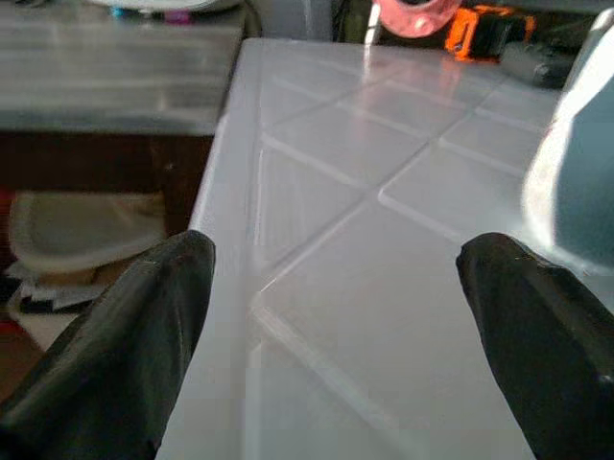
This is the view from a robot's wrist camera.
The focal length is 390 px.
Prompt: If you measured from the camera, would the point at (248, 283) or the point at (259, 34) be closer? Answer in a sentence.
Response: When the point at (248, 283) and the point at (259, 34) are compared by distance to the camera, the closer is the point at (248, 283).

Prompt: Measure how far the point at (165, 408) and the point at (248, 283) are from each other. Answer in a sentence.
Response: A straight line from the point at (165, 408) to the point at (248, 283) would be 0.084 metres long.

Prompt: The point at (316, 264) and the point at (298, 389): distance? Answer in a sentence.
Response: The distance separating the point at (316, 264) and the point at (298, 389) is roughly 0.061 metres.

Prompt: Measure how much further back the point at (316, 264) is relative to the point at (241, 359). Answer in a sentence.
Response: Along the viewing axis, the point at (316, 264) lies beyond the point at (241, 359) by 0.043 metres.

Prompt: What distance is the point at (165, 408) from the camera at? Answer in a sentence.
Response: The z-distance from the camera to the point at (165, 408) is 0.073 metres.

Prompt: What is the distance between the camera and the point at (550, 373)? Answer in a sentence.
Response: From the lens, the point at (550, 373) is about 0.067 metres away.

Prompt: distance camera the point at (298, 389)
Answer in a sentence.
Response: The photo places the point at (298, 389) at a depth of 0.119 metres.

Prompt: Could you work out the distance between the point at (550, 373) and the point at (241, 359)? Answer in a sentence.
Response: The vector from the point at (550, 373) to the point at (241, 359) has a length of 0.089 metres.

